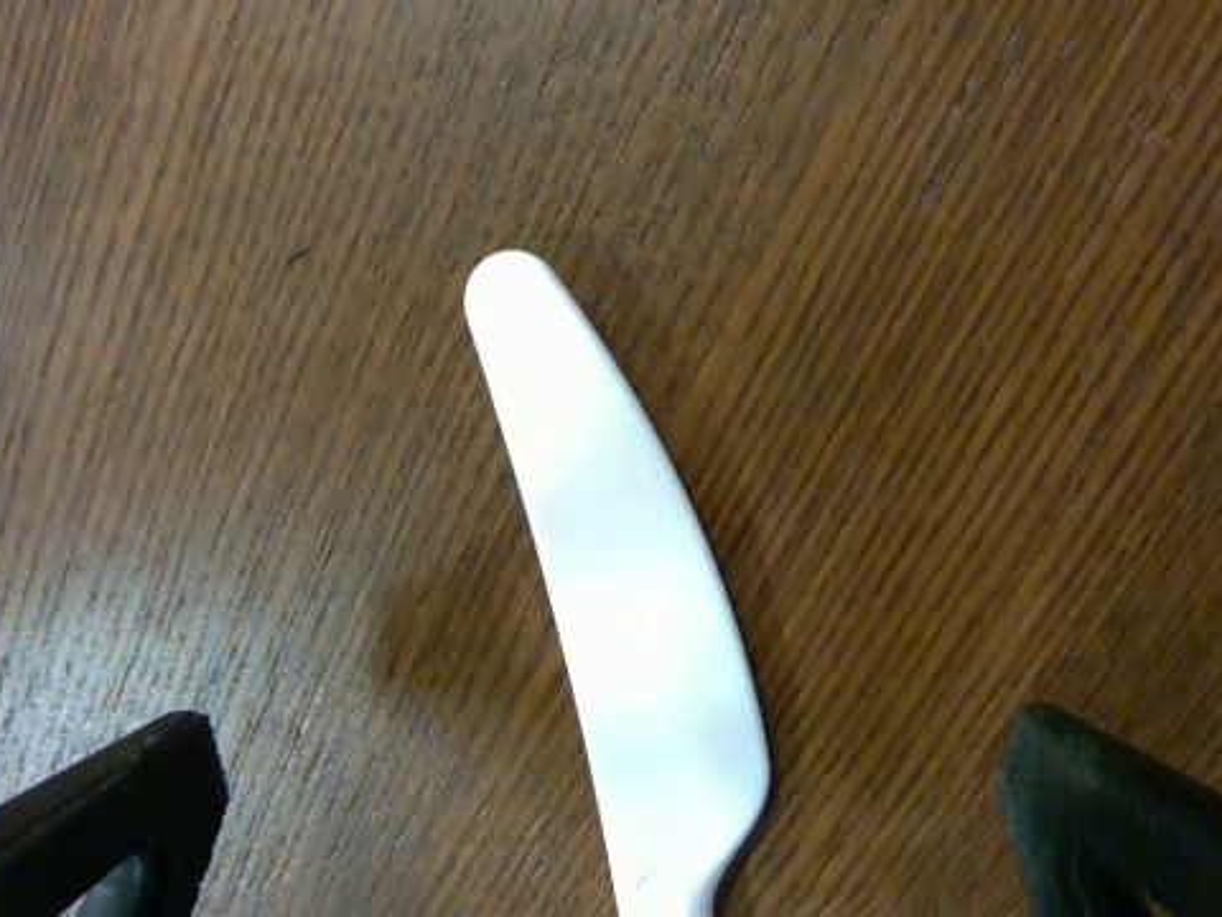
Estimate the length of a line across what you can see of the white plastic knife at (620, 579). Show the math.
Real size ≈ 2.1 cm
Endpoints: (552, 598), (712, 556)
Apparent size = √((712 − 552)² + (598 − 556)²) = 165 px
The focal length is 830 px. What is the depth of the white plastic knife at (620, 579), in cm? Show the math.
Distance = focal length × real size / apparent size = 830 × 2.1 / 165 = 10.6 cm
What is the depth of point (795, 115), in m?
0.092
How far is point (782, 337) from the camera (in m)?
0.095
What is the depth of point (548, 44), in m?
0.095
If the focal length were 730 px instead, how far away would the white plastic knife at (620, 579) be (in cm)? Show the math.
Distance = focal length × real size / apparent size = 730 × 2.1 / 165 = 9.3 cm
